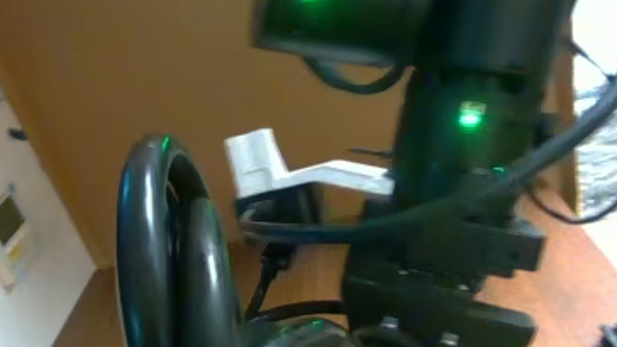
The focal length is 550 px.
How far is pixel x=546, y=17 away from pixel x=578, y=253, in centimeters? Somewhere around 60.1 centimeters.
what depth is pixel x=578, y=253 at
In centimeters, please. Roughly 75.3 centimeters from the viewpoint.
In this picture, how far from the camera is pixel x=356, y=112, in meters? 0.904 meters, roughly.
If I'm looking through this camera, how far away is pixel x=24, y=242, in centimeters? 82.5 centimeters.
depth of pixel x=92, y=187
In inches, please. The camera is 38.3 inches from pixel x=92, y=187.
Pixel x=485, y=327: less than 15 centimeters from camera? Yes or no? no
